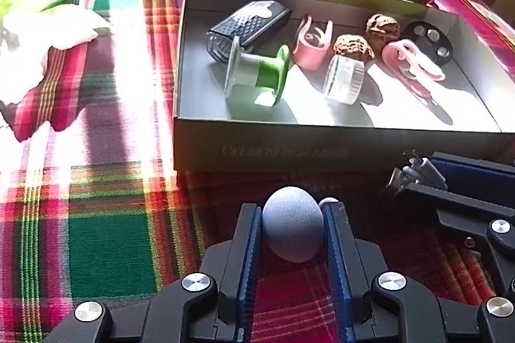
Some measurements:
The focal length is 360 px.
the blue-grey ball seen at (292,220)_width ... 0.019m
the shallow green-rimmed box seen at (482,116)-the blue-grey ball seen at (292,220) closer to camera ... the blue-grey ball
